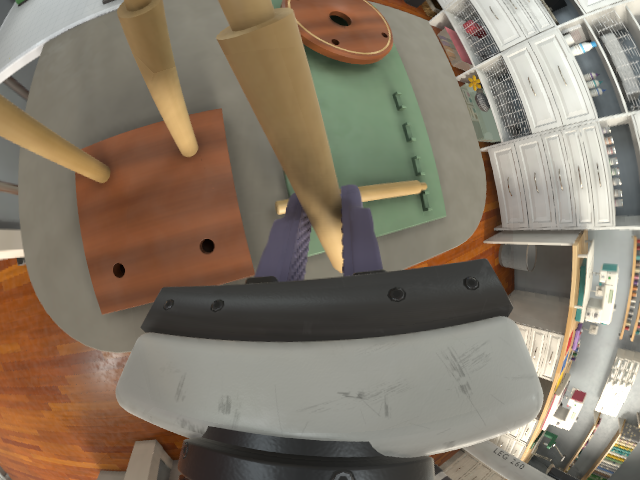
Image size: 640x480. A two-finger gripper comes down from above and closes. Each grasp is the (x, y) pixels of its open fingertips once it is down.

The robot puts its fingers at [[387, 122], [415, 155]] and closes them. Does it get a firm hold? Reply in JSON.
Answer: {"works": false, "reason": "slips"}

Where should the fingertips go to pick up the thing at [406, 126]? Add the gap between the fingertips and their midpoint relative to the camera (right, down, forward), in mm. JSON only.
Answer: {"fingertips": [[393, 115], [420, 148]], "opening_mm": 71, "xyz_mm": [144, -177, 361]}

